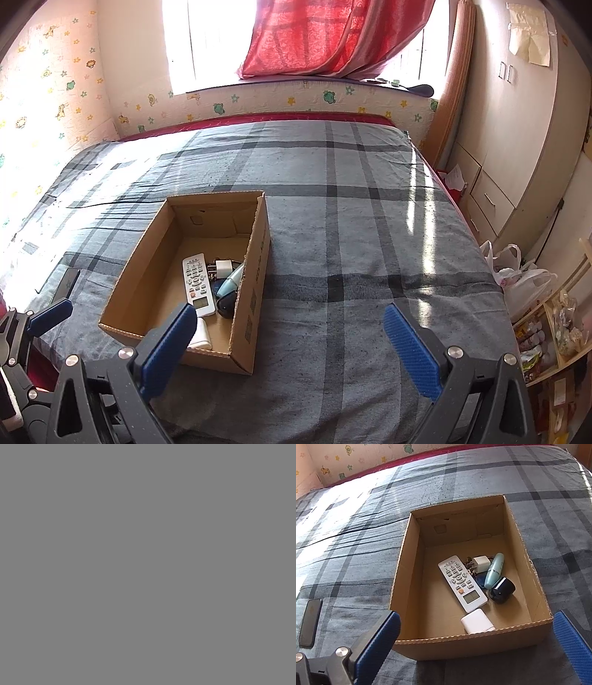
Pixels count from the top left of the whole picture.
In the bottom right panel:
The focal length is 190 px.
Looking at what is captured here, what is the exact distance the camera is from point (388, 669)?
0.292 meters

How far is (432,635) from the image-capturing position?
0.335 meters

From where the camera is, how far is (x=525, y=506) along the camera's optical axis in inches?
20.04

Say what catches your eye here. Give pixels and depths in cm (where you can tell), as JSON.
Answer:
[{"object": "white remote", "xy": [462, 583], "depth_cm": 36.4}, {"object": "white plug adapter", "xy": [481, 563], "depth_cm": 37.0}, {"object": "pale teal tube", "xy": [494, 569], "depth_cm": 35.9}, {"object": "white block", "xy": [476, 621], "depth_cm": 30.1}, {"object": "open cardboard box", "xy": [411, 557], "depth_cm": 35.7}, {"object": "dark phone", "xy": [310, 622]}]

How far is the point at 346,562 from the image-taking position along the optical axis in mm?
544

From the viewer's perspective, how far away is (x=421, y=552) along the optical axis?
0.440m

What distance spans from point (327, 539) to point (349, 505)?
239mm

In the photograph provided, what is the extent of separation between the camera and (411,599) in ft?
1.117

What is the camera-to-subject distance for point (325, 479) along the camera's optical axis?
1403mm

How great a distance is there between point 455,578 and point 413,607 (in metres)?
0.102

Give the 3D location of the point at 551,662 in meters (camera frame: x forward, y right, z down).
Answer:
(0.233, 0.166, 0.164)

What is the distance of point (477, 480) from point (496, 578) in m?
0.488

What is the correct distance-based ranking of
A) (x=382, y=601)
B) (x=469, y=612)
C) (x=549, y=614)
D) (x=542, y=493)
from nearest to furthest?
(x=549, y=614) → (x=469, y=612) → (x=382, y=601) → (x=542, y=493)

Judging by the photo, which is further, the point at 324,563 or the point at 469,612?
the point at 324,563

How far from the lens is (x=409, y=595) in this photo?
33.5 centimetres

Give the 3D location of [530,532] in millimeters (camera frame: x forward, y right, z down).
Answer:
(434, 220, -82)

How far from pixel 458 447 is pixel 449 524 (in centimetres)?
104.9

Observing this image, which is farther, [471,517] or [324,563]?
[324,563]
